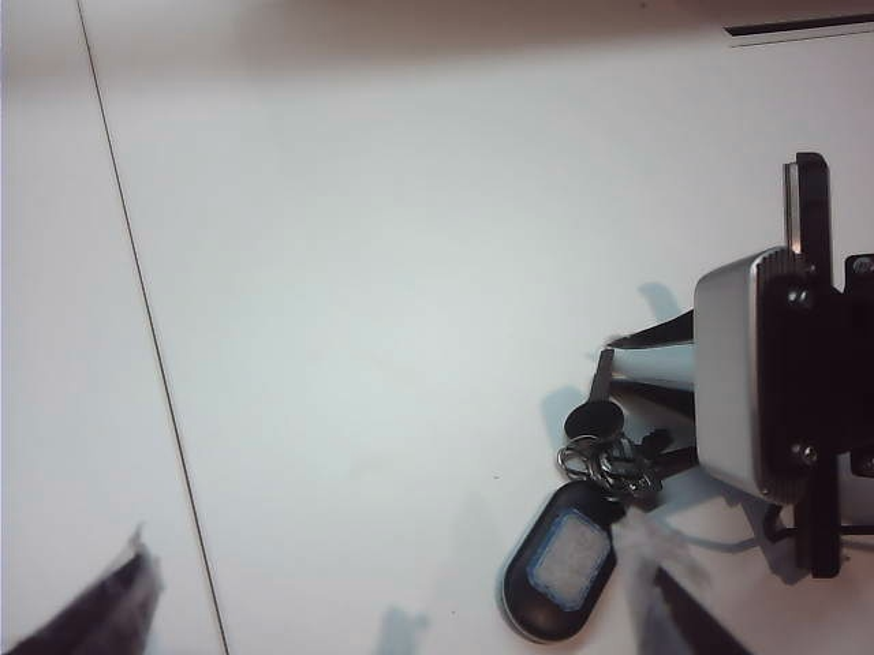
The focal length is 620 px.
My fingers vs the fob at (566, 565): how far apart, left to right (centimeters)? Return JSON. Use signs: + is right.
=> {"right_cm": 5.4}
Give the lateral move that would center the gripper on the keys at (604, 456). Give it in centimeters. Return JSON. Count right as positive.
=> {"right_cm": 7.9}
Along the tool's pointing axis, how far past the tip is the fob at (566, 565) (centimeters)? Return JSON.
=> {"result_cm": 10.3}
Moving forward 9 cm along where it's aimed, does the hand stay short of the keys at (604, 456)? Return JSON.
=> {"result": true}
